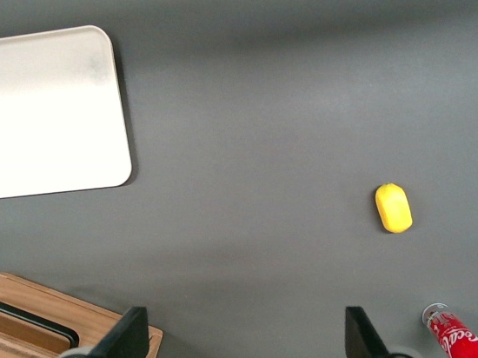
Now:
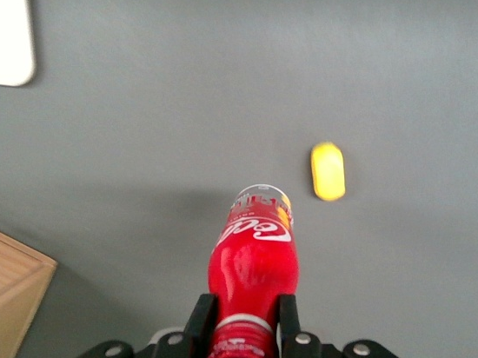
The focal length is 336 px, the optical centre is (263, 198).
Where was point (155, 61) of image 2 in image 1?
[228, 143]
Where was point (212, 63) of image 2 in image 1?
[275, 136]
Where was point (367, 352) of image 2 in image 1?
on the gripper
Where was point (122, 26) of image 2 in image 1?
[198, 122]
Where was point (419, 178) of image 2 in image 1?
[477, 197]
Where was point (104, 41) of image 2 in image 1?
[185, 136]
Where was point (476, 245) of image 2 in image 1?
out of view
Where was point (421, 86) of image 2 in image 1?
[459, 118]
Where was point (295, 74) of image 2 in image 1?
[346, 131]
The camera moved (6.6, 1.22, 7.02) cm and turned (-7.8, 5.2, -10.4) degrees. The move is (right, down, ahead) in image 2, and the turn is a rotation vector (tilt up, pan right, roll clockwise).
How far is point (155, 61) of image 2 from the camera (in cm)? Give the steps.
Same point in image 1: (228, 143)
Lens distortion: small
Corrected for the turn = (228, 143) rotated by (7.8, -5.2, 10.4) degrees = (211, 85)
Parallax in x = 211 − 155 = 56 px
Pixels from centre = 211 − 263 = -52 px
Depth = (focal length × move right − pixels from centre × move ahead) ÷ parallax = (336 × 6.6 − (-52) × 7.02) ÷ 56 = (2217.6 − (-365.04)) ÷ 56 = 2582.64 ÷ 56 = 46.1 cm
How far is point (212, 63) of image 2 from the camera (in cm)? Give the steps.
Same point in image 1: (275, 136)
Lens distortion: small
Corrected for the turn = (275, 136) rotated by (7.8, -5.2, 10.4) degrees = (260, 88)
Parallax in x = 260 − 212 = 48 px
Pixels from centre = 260 − 263 = -3 px
Depth = (focal length × move right − pixels from centre × move ahead) ÷ parallax = (336 × 6.6 − (-3) × 7.02) ÷ 48 = (2217.6 − (-21.06)) ÷ 48 = 2238.66 ÷ 48 = 46.6 cm
